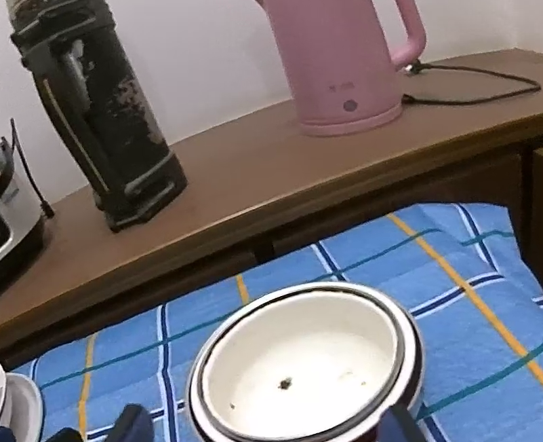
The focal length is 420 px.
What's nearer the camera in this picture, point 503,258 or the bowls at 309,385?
The bowls at 309,385.

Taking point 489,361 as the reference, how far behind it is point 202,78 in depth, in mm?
Depth difference is 486mm.

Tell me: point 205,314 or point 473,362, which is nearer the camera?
Going with point 473,362.

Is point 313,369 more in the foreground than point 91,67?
Yes

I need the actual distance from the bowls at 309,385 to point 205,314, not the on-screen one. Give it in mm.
Looks like 141mm.

